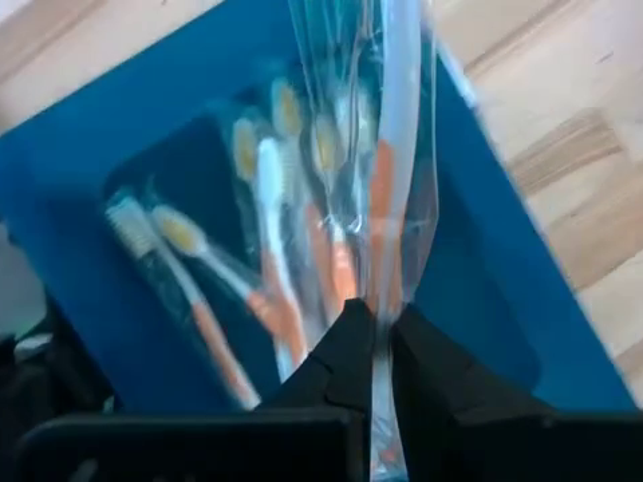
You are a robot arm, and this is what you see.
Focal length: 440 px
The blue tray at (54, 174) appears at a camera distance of 198 mm.
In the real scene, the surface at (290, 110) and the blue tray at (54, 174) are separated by 113 mm, point to point.
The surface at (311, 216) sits 223 mm from the camera.
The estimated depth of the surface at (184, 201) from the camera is 228 mm.
